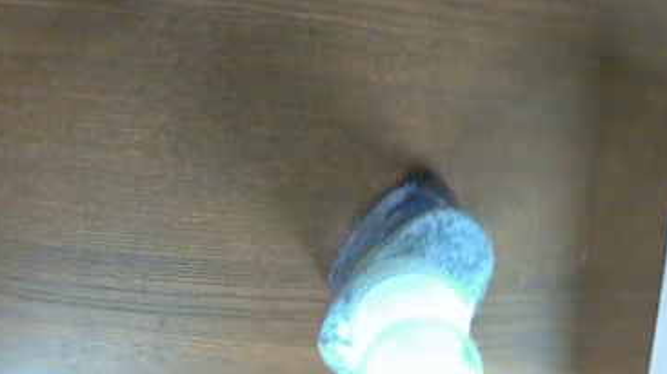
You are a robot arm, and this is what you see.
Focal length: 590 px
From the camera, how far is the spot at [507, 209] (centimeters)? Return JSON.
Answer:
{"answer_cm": 32.0}
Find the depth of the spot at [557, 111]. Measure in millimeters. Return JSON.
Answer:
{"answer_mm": 312}
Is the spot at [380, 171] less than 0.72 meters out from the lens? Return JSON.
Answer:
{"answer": true}
